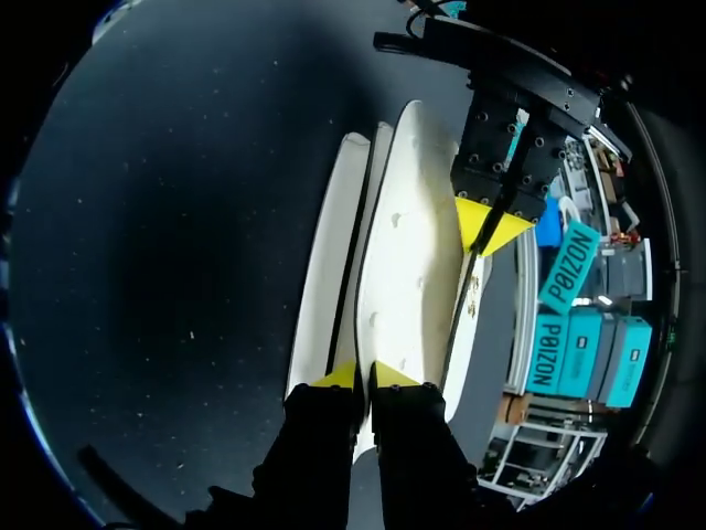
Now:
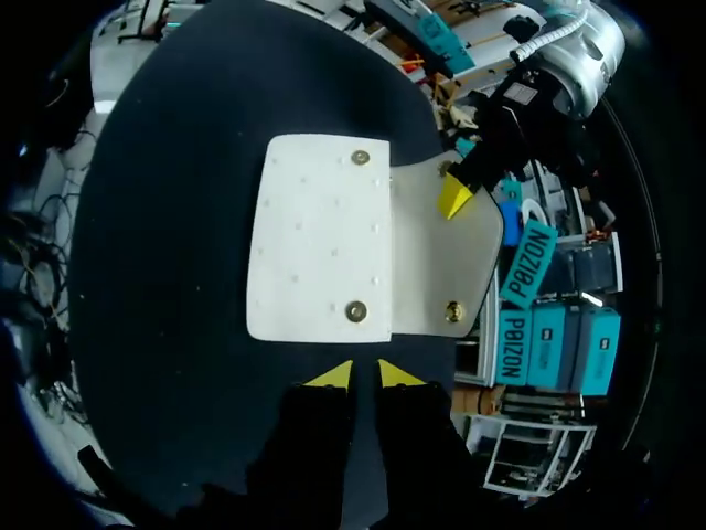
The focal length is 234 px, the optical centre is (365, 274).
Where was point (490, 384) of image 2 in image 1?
[521, 392]
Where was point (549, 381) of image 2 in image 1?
[579, 391]
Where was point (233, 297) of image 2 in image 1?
[261, 344]
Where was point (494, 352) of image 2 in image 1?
[528, 359]
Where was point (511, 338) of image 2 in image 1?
[546, 344]
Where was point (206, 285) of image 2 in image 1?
[209, 325]
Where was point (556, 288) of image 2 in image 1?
[589, 293]
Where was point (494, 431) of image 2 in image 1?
[507, 432]
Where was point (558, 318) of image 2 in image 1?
[594, 326]
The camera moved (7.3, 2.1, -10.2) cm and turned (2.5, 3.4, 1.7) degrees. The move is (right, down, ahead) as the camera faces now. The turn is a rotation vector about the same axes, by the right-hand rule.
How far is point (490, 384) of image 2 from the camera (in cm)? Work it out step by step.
In image 1: (521, 392)
Lens distortion: too large to triangulate
Depth by eye: about 85.8 cm
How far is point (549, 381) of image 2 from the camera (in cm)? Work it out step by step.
In image 1: (579, 391)
Lens distortion: too large to triangulate
Depth by eye: about 68.6 cm
